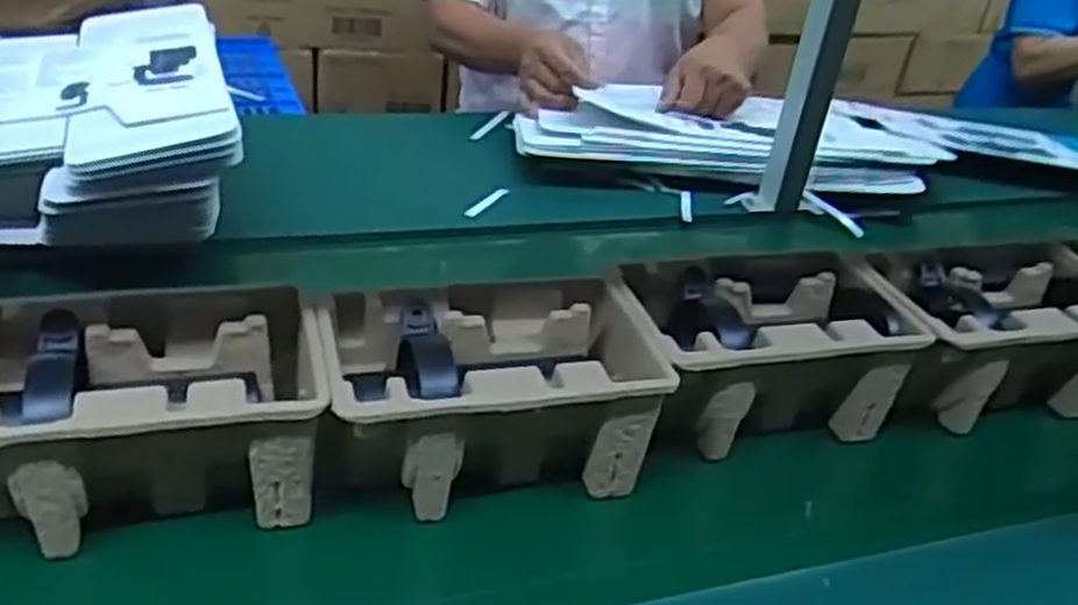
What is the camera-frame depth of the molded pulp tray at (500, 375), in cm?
65.5
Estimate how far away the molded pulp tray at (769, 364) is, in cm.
74.4
